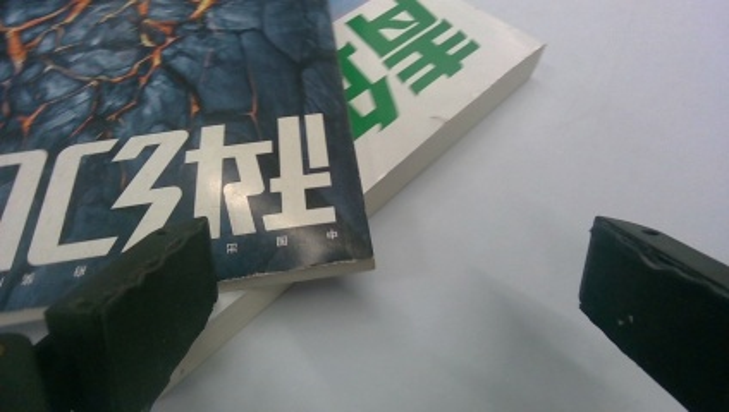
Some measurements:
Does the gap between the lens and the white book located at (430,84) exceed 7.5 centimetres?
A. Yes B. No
A
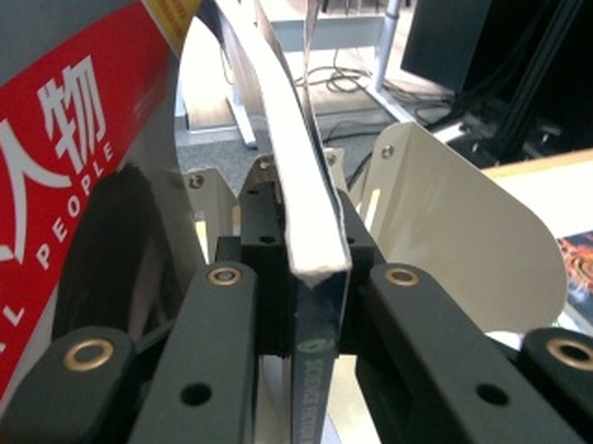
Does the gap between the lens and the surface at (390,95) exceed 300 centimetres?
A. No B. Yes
A
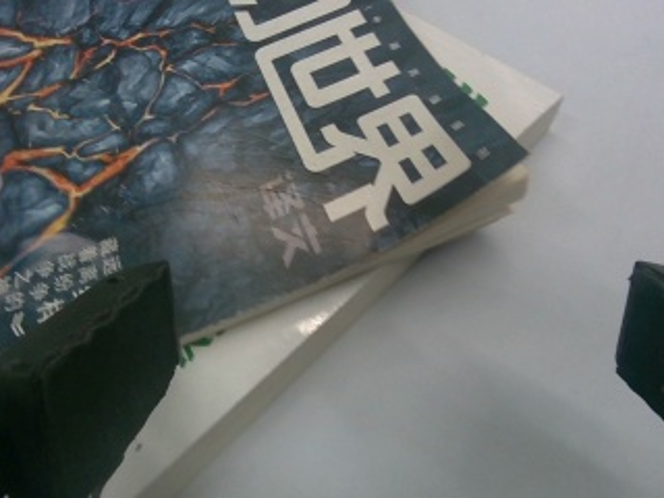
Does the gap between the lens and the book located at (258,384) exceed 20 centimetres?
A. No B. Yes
A
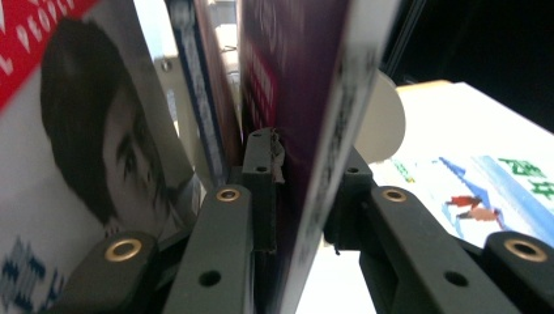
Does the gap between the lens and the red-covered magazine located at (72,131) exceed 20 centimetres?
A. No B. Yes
A
